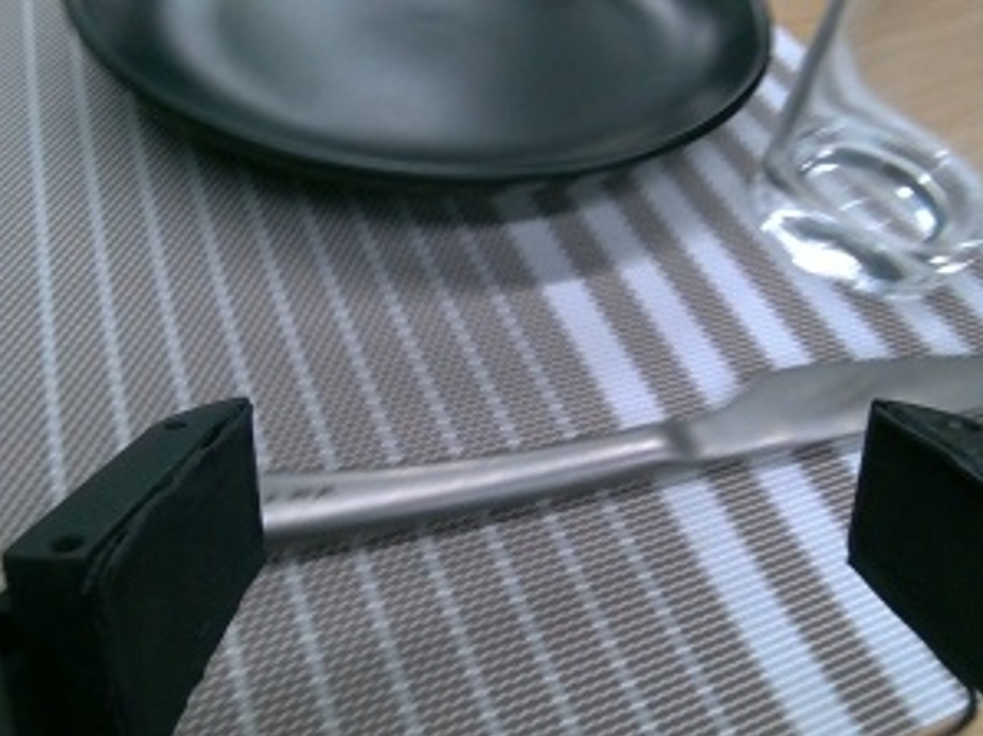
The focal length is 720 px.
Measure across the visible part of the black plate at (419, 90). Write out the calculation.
True size: about 15.8 cm
Edges: (139, 92), (747, 92)
Size in pixels = 747 - 139 = 608 px
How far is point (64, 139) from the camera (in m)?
0.197
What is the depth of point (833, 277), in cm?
19.8
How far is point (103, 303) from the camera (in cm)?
16.6
